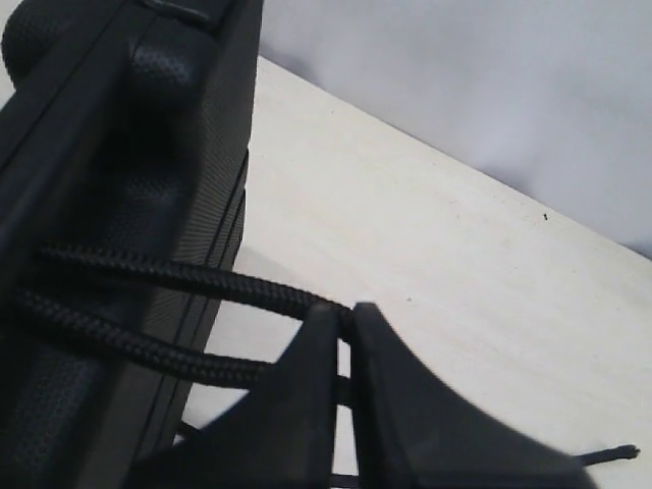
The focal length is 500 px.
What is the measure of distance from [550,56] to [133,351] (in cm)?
37.4

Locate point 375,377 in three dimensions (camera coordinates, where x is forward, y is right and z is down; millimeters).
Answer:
(83, 8, 25)

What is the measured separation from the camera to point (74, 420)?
0.365 feet

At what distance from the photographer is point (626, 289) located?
0.449 meters

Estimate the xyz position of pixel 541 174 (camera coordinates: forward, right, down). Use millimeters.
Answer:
(460, 197, -45)

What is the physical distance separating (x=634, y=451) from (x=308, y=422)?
0.400 metres

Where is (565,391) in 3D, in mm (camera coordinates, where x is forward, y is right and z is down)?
(378, 180, 125)

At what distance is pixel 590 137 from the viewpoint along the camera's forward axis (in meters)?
0.415

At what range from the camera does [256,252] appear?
0.361 meters

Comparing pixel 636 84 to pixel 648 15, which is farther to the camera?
pixel 636 84

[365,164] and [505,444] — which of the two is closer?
[505,444]

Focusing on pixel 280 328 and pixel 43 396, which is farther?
pixel 280 328

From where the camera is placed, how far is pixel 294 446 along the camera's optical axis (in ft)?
0.198

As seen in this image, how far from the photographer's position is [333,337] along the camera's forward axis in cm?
9.8

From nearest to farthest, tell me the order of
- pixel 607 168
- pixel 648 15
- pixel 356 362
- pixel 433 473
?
pixel 433 473
pixel 356 362
pixel 648 15
pixel 607 168

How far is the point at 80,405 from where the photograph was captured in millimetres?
113

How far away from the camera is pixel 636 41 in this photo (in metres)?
0.347

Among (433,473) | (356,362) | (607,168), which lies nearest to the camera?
(433,473)

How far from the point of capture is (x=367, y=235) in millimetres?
398

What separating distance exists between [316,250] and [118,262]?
26.8 centimetres

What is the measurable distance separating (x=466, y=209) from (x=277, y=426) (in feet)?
1.313

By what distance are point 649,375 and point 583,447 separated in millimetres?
100

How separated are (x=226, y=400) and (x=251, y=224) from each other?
126 millimetres
